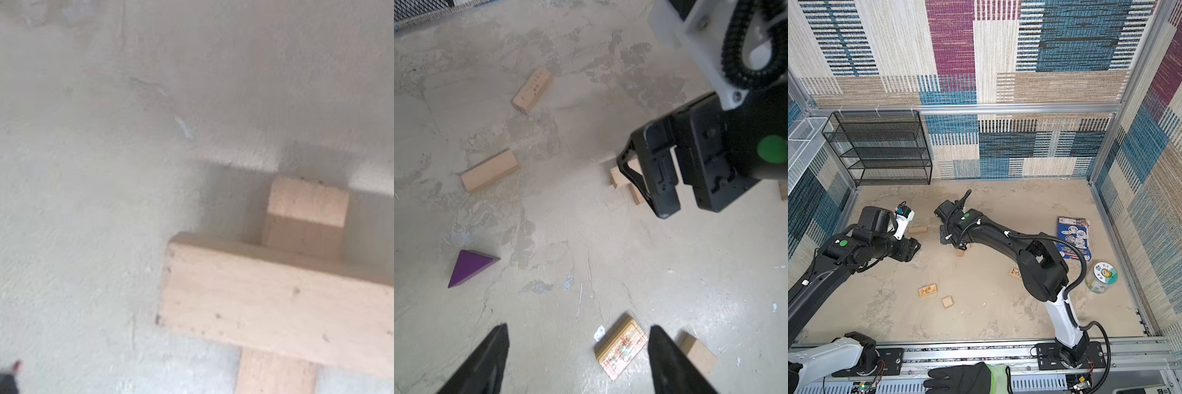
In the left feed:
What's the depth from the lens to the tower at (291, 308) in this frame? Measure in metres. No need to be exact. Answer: 0.15 m
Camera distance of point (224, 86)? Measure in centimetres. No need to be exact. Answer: 18 cm
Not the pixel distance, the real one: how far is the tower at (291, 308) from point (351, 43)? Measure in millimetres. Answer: 82 mm
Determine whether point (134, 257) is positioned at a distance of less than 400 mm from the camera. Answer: yep
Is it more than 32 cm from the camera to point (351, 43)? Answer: nope
